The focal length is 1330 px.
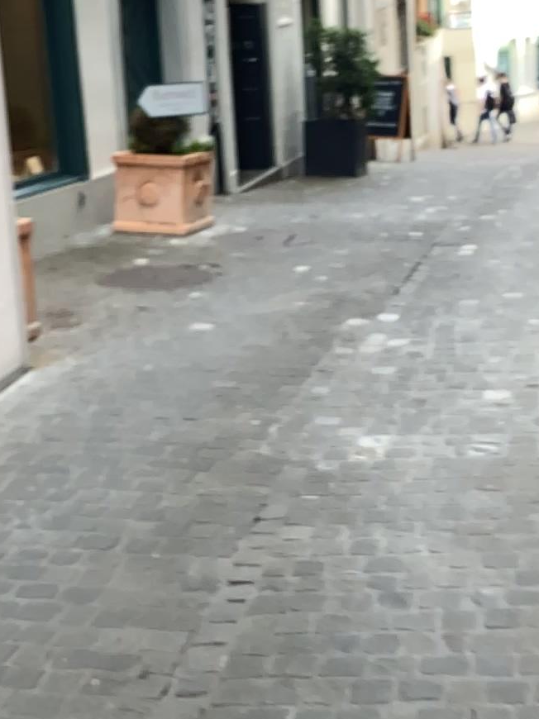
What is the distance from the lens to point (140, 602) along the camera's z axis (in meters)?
3.53

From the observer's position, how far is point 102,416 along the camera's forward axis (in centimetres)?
510

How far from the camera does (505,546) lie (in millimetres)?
3695

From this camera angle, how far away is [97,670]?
3.21 metres

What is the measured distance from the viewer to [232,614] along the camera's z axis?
3429 mm

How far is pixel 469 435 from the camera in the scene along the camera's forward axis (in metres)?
4.72
